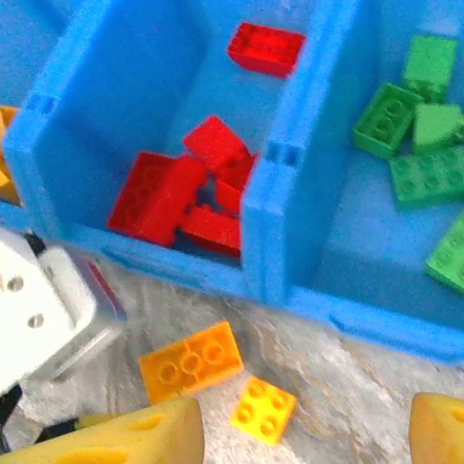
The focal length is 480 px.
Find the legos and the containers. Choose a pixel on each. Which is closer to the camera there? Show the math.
Legos: pixel (441, 174), depth ≈ 31.9 cm
Containers: pixel (276, 179), depth ≈ 23.5 cm
Comparison: 23.5 < 31.9
Closer: containers
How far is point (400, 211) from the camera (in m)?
0.334
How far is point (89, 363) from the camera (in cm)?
33.5
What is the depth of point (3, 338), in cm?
17.7
